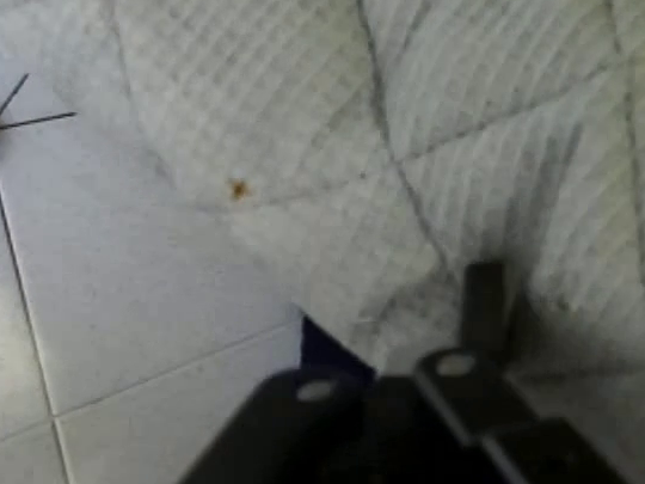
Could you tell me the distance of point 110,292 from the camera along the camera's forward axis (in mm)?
341

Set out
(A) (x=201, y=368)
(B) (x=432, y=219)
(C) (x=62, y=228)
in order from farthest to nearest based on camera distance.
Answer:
(A) (x=201, y=368) → (C) (x=62, y=228) → (B) (x=432, y=219)

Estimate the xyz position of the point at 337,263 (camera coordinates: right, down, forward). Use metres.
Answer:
(0.003, 0.004, 0.167)

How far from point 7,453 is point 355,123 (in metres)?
0.229

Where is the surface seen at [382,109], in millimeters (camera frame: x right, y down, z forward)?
(11, -24, 161)

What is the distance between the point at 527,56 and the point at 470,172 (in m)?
0.022

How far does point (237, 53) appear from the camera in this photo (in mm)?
168

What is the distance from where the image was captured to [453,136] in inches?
6.00

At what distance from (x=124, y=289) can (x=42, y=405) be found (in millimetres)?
49

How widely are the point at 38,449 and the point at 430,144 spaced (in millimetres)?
240

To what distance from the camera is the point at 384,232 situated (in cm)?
16.2

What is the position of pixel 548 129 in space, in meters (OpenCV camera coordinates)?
(0.038, -0.019, 0.142)

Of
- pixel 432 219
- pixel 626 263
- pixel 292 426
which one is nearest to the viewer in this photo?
pixel 292 426

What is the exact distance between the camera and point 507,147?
0.147 metres

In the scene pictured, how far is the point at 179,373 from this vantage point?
1.205ft

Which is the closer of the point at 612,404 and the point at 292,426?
the point at 292,426

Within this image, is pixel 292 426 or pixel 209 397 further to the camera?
pixel 209 397

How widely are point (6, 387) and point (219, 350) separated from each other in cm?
8.0

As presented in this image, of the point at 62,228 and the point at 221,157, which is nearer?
the point at 221,157

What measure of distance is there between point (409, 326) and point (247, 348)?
222 millimetres

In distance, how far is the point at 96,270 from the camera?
336 mm

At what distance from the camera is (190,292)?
1.183 ft

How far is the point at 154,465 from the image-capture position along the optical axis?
37.3 cm
